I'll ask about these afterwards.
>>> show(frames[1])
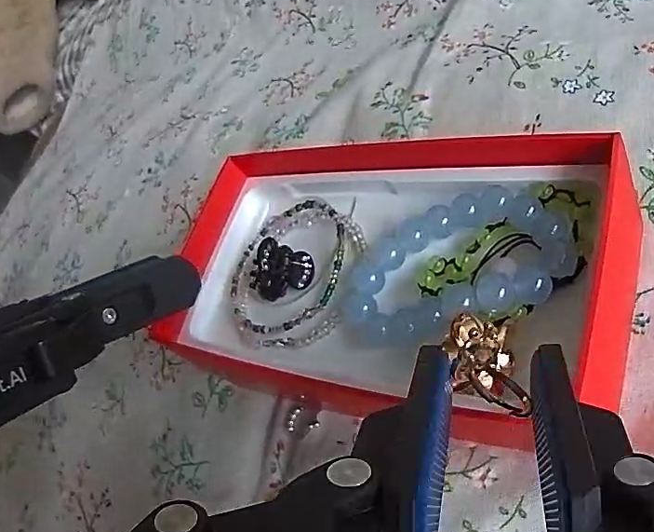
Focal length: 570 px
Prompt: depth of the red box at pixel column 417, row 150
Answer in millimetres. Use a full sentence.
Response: Along the camera's viewing axis, the red box at pixel column 417, row 150 is 203mm out.

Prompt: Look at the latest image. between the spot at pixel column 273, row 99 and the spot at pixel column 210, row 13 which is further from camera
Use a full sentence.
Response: Checking the spot at pixel column 273, row 99 against the spot at pixel column 210, row 13, the farther from the camera turns out to be the spot at pixel column 210, row 13.

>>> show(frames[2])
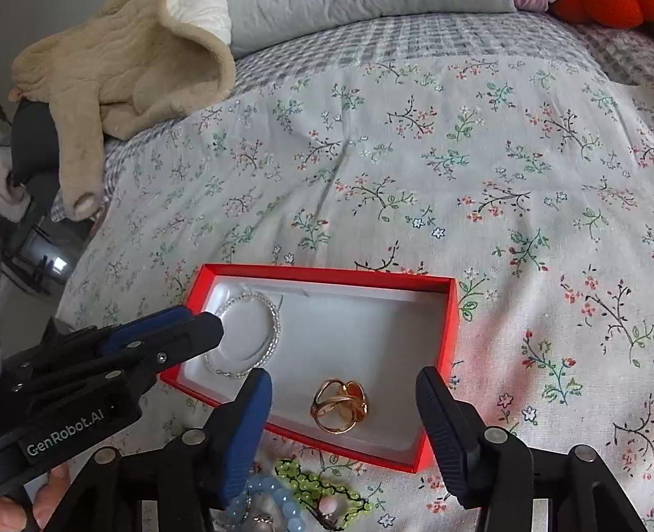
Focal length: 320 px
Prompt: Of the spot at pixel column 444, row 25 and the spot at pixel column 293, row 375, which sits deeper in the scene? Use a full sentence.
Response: Ranking the spot at pixel column 444, row 25 and the spot at pixel column 293, row 375 by depth, the farther comes out as the spot at pixel column 444, row 25.

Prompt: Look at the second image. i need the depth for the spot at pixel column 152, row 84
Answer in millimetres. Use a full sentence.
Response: The range from the camera to the spot at pixel column 152, row 84 is 659mm.

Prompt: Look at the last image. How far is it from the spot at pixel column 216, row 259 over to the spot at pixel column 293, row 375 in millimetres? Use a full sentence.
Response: The spot at pixel column 216, row 259 and the spot at pixel column 293, row 375 are 171mm apart.

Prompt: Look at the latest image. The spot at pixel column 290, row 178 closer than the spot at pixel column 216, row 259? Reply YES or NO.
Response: NO.

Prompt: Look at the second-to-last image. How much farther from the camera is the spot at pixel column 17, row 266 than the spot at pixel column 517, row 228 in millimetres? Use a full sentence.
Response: The extra depth of the spot at pixel column 17, row 266 over the spot at pixel column 517, row 228 is 319mm.

